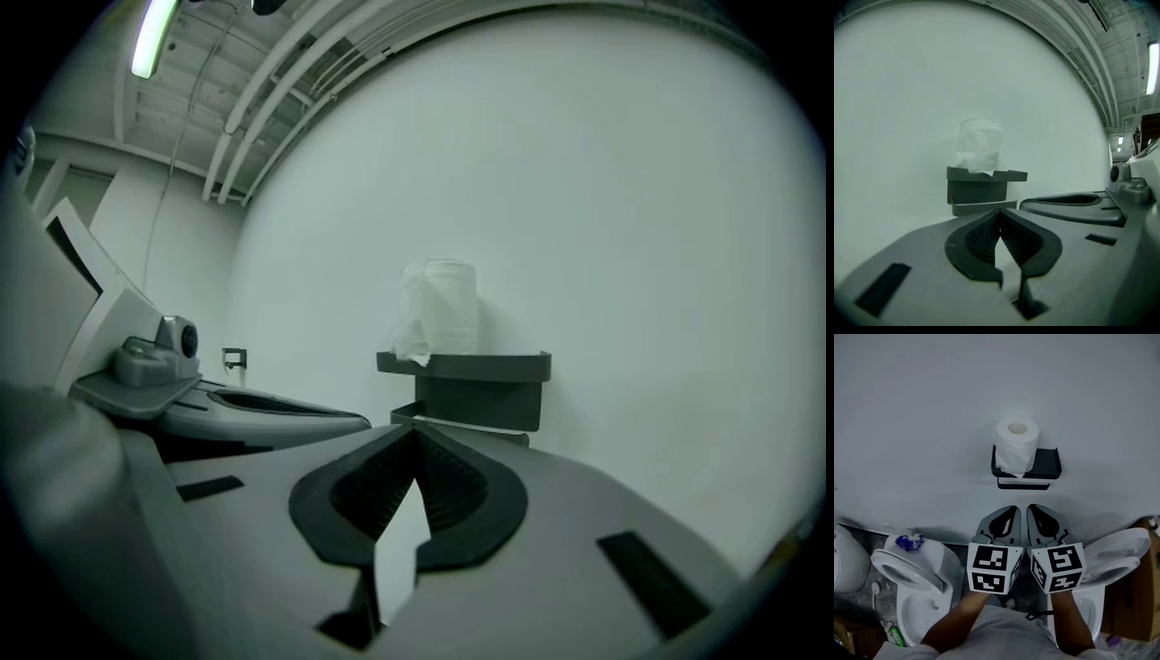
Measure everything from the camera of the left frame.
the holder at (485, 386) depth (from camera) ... 9.1 in.
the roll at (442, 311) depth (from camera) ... 6.9 in.
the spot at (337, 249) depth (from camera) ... 16.5 in.
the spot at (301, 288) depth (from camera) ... 19.5 in.
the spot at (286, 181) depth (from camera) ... 31.0 in.
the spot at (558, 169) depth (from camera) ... 7.6 in.
